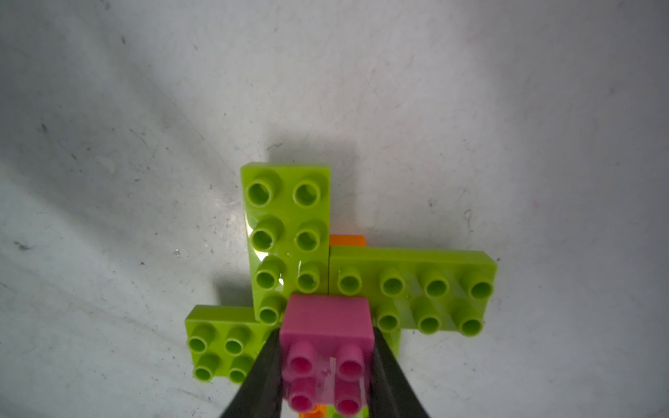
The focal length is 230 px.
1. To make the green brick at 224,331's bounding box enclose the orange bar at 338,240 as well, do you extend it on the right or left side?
Right
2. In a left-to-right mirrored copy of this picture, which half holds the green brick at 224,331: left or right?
Right
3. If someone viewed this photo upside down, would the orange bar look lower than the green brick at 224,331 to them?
Yes
